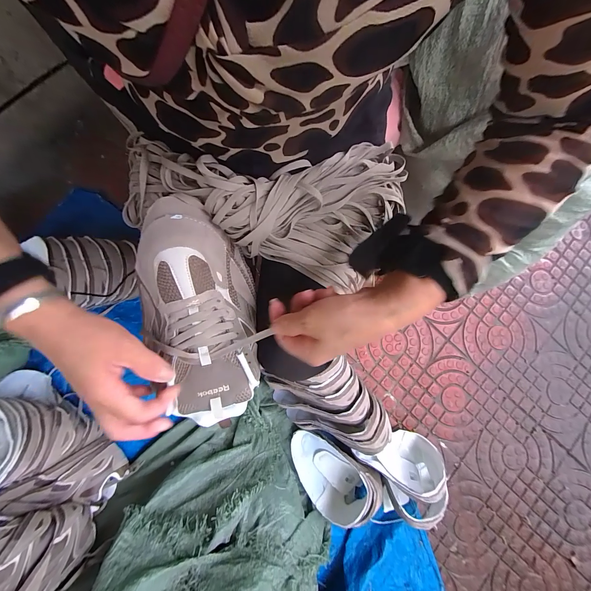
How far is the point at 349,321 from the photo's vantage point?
0.229m

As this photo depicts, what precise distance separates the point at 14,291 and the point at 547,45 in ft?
1.312

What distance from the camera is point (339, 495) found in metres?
0.720

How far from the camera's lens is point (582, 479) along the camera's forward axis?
2.560 feet

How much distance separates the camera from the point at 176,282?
278mm

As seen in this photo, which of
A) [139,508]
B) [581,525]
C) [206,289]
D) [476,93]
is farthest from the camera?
[581,525]

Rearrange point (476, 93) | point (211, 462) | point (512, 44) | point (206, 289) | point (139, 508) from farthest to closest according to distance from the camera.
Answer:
point (211, 462) > point (139, 508) > point (476, 93) > point (206, 289) > point (512, 44)

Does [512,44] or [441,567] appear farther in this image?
[441,567]

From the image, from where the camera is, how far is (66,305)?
233 mm

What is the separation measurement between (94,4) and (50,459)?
808 millimetres

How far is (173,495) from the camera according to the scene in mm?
620

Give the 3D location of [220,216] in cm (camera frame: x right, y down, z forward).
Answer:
(-7.8, -8.3, 28.5)

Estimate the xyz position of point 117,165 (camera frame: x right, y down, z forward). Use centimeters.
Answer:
(-53.5, -38.9, 81.4)

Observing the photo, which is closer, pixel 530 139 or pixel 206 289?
pixel 530 139

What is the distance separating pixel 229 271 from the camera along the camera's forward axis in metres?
0.323

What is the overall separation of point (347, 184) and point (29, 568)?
2.730 feet

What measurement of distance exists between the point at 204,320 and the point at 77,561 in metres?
0.650

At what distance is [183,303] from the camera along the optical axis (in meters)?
0.289

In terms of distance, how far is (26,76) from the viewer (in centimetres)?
65.6

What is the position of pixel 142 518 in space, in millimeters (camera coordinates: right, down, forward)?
(-321, 467, 569)

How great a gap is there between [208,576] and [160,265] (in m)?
0.629

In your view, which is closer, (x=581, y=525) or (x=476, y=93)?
(x=476, y=93)

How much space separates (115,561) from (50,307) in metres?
0.572
